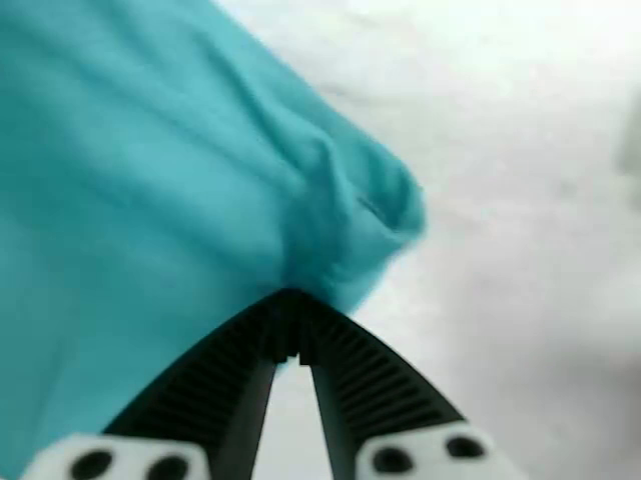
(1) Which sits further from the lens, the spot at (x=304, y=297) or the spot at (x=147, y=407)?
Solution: the spot at (x=304, y=297)
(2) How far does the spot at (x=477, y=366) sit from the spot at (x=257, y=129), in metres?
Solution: 0.115 m
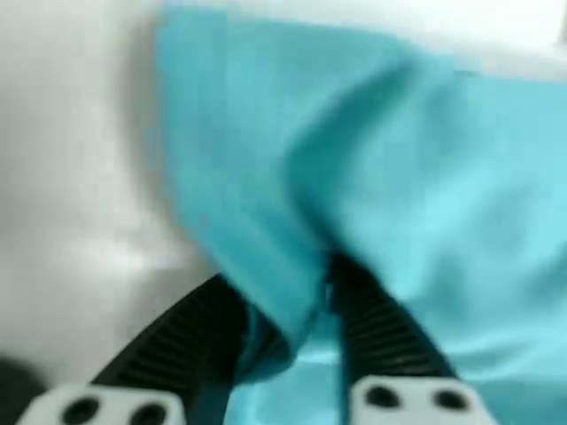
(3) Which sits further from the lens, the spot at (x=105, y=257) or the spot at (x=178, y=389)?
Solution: the spot at (x=105, y=257)
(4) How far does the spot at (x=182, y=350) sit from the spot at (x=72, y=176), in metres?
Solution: 0.056 m
